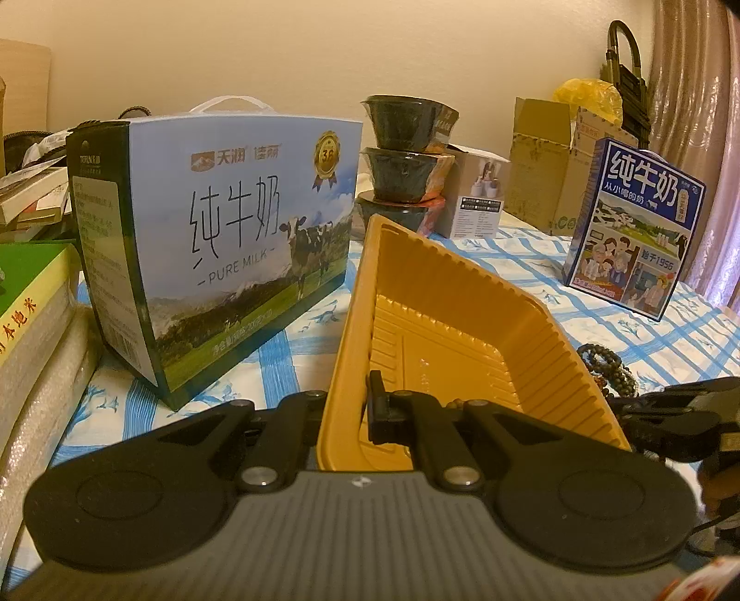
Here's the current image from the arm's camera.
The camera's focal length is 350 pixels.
From the camera's viewpoint, the farther of the large milk carton located at 208,240 and the yellow ribbed plastic tray located at 463,300 is the yellow ribbed plastic tray.
Measured in 3D, the distance from the large milk carton located at 208,240 to the yellow ribbed plastic tray located at 463,300 is 24.6cm.
Of the spot at pixel 370,81 and the spot at pixel 194,210, the more distant from the viewpoint is the spot at pixel 370,81.
Of the spot at pixel 74,355 and the spot at pixel 338,151, the one sitting further away is the spot at pixel 338,151.
The depth of the spot at pixel 201,152 is 18.0cm.
In this image, the depth of the spot at pixel 155,410 is roughly 21.7cm.
